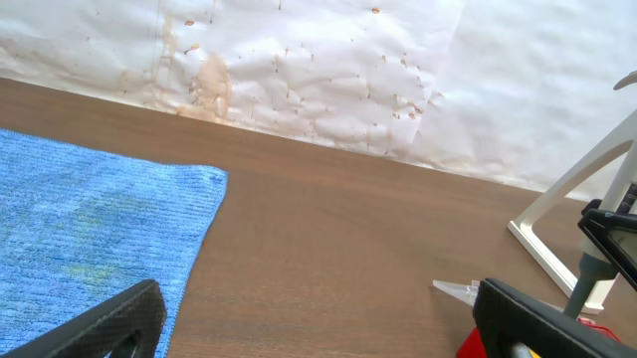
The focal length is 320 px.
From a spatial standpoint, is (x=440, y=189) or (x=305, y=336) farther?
(x=440, y=189)

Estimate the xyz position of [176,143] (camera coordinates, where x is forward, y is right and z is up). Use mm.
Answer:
(491, -205, 55)

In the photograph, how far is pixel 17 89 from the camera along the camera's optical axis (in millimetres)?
514

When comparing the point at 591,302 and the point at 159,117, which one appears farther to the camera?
the point at 159,117

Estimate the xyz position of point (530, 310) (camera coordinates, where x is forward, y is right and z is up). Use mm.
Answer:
(71, 49, -29)

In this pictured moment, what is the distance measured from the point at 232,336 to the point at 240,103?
0.424 metres

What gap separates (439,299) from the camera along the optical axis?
0.344 metres

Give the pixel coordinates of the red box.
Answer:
(478,342)

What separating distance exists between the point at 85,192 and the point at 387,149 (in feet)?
1.620

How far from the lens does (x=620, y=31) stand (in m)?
0.564

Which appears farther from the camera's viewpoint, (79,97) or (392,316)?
(79,97)

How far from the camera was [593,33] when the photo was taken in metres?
0.561

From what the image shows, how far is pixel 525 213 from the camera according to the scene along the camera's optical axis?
505 millimetres

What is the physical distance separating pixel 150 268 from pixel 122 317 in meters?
0.228

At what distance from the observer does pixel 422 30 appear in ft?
1.772

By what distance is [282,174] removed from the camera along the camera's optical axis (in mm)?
487

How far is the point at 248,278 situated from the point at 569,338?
0.274m

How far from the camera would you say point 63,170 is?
365 mm
